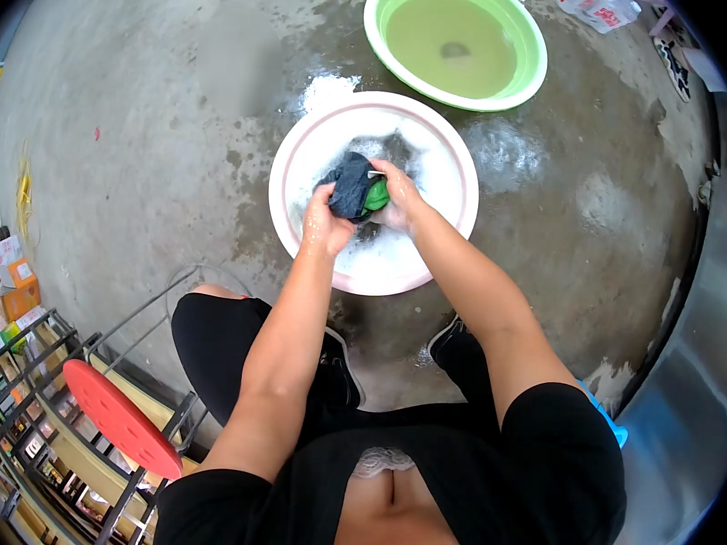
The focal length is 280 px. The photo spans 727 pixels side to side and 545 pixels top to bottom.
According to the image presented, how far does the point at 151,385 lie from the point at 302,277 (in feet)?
4.018

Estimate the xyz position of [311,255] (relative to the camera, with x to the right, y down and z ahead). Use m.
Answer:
(-0.070, -0.023, 0.376)

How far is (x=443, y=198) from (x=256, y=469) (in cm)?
47.2

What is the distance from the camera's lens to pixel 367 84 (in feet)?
1.580

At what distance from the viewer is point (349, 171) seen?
16.03 inches

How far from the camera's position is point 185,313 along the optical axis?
1.188ft

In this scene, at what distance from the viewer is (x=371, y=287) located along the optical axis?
50.8 cm

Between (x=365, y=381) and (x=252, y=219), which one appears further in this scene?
(x=365, y=381)

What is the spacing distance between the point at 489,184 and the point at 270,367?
56.5cm

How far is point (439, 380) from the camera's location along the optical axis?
0.752 m

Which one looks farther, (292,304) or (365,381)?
(365,381)

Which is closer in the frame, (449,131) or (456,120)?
(449,131)

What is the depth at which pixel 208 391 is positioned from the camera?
36.7 cm

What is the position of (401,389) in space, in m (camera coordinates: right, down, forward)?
(0.114, 0.342, 0.763)

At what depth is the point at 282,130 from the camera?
0.528 meters

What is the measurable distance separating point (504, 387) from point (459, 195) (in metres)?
0.315

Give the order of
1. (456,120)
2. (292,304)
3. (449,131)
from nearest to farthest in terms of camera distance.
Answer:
(292,304)
(449,131)
(456,120)

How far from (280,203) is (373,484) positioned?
43.5 cm

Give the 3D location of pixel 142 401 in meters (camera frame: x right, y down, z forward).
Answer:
(-0.794, 0.462, 0.690)

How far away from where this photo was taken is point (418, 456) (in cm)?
22.4

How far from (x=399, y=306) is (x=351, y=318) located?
0.388 feet

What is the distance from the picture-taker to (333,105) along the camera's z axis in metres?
0.415

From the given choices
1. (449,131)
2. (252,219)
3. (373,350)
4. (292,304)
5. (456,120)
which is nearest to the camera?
(292,304)
